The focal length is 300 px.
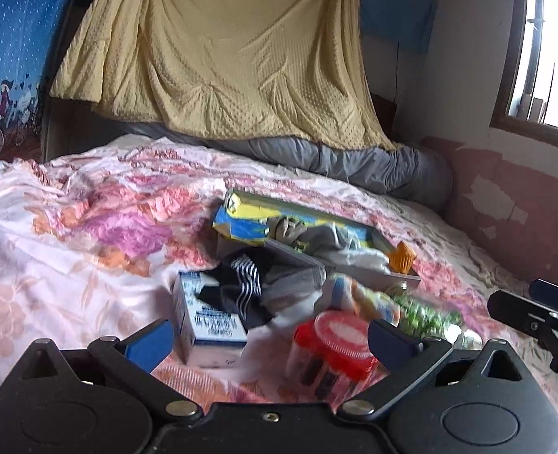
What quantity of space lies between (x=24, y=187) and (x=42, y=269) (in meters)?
0.252

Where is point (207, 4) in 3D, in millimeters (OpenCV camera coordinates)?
(-368, -1206, 1266)

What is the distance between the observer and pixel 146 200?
476mm

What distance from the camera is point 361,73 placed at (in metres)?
1.527

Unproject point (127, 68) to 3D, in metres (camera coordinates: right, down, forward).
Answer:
(-0.648, -0.708, 1.068)

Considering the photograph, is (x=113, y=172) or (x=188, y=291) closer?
(x=188, y=291)

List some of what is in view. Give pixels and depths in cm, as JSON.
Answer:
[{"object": "grey bolster", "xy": [347, 164], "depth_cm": 131.2}, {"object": "red-lidded jar", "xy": [333, 345], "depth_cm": 24.3}, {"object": "floral bedspread", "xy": [65, 228], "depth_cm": 33.5}, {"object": "grey cloth", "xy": [291, 283], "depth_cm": 37.0}, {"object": "shallow tray", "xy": [371, 279], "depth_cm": 47.6}, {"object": "black striped cloth", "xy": [243, 281], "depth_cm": 33.4}]

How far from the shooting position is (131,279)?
0.311m

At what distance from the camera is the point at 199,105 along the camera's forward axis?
116.1 centimetres

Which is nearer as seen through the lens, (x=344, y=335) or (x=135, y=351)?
(x=135, y=351)

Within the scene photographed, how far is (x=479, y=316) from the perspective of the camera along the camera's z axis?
504 millimetres

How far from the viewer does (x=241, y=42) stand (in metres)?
1.384

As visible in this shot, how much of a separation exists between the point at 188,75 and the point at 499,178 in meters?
1.462

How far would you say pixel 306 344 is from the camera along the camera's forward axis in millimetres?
254

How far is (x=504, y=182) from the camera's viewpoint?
1.063 m

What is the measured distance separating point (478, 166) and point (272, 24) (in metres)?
1.321

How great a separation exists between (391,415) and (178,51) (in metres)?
1.487

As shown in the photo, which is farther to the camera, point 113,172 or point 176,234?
point 113,172
